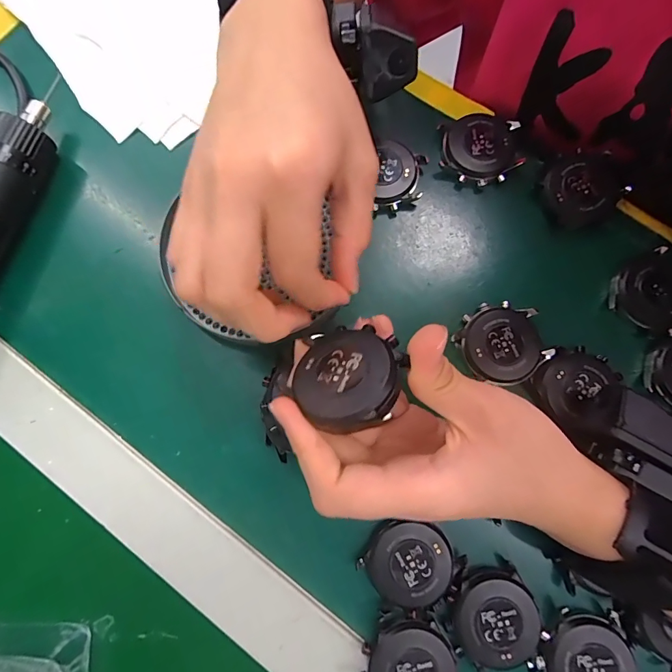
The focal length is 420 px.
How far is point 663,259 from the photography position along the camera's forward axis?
0.247 m

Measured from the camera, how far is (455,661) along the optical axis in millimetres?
209

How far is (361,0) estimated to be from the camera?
284mm

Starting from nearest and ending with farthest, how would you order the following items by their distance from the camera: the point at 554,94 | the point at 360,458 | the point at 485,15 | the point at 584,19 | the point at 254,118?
the point at 254,118, the point at 360,458, the point at 584,19, the point at 554,94, the point at 485,15

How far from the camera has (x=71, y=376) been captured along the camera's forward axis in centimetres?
24.6

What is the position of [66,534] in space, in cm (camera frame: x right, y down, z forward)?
(-15.3, 11.3, 23.6)

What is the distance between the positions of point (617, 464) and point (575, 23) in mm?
221

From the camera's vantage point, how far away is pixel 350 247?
190 millimetres

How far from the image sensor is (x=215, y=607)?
0.216 m

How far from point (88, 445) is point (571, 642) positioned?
0.277 m

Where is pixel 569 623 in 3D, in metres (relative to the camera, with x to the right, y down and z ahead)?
(0.120, 0.147, 0.213)

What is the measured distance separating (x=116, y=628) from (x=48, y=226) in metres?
0.239

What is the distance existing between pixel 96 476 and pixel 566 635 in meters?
0.262

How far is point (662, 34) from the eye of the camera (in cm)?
20.3

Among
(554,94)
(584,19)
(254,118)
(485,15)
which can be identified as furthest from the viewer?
(485,15)

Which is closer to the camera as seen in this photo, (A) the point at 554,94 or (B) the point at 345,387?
(B) the point at 345,387

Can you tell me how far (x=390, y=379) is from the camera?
6.30 inches

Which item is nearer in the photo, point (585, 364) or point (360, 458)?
point (360, 458)

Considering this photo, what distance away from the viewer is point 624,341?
252 millimetres

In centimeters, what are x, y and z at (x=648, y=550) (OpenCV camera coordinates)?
(12.2, 8.4, 16.2)

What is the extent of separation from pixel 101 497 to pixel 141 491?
2.2 centimetres

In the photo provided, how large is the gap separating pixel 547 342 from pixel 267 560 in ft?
0.704

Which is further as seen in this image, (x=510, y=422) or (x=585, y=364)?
(x=585, y=364)
